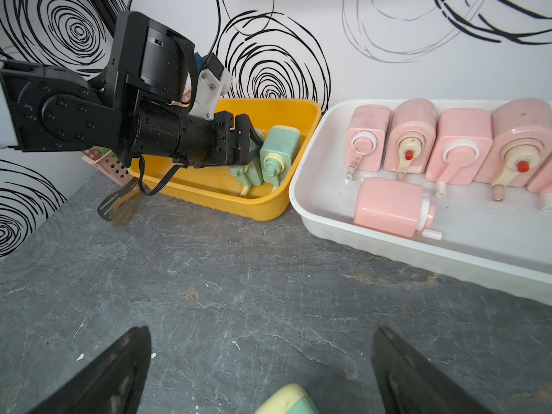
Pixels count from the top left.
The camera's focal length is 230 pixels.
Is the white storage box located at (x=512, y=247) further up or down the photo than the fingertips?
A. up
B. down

A. up

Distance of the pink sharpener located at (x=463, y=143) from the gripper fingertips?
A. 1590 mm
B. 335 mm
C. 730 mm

B. 335 mm

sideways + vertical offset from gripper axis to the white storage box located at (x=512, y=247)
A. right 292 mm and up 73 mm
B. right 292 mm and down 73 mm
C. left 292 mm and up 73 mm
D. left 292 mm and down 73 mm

B. right 292 mm and down 73 mm

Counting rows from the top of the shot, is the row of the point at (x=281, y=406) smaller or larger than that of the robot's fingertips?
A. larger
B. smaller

A. larger

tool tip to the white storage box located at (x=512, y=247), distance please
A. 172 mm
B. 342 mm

B. 342 mm

